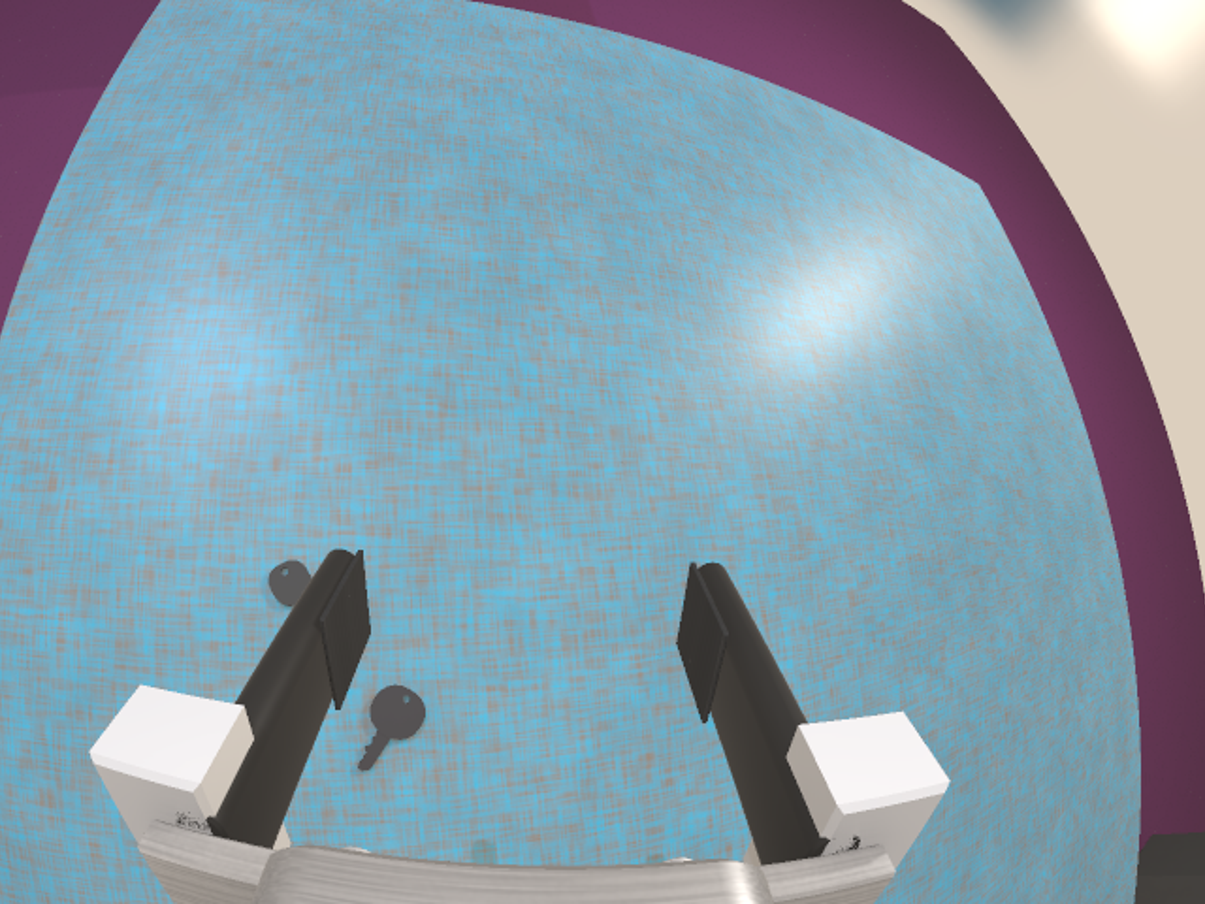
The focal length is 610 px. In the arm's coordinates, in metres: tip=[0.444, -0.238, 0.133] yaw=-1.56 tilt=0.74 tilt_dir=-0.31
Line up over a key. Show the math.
Key: pixel (392, 720)
Going straight down, the gripper lands at: (425, 641)
Offset right in the image ≈ -0.015 m
Offset up in the image ≈ -0.042 m
Image right, in the arm's axes = (cos(yaw), sin(yaw)) = (cos(-1.56), sin(-1.56)) = (0.011, -1.000)
Image up, in the arm's axes = (-sin(yaw), cos(yaw)) = (1.000, 0.011)
Move = offset right × image right + offset up × image up = -0.015 × (0.011, -1.000) + (-0.042) × (1.000, 0.011) = (-0.042, 0.015) m
New position = tip + move = (0.444, -0.238) + (-0.042, 0.015) = (0.402, -0.223) m
Length of the move = √((-0.042)² + 0.015²) = 0.045 m
Lined up before moving (within 0.02 m)? 0.045 ≥ 0.02, so no
